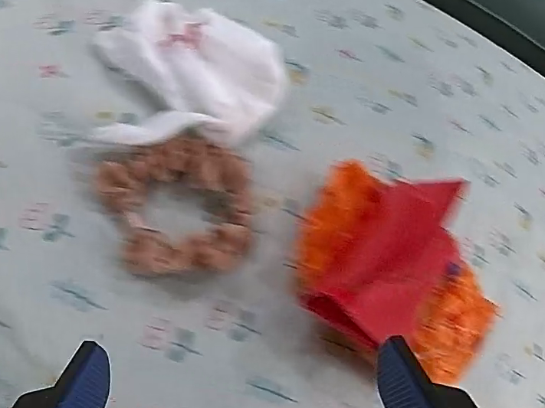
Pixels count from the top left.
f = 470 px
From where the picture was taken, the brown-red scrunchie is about nine inches away.
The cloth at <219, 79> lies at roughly ten inches from the camera.
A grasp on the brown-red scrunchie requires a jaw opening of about three inches.
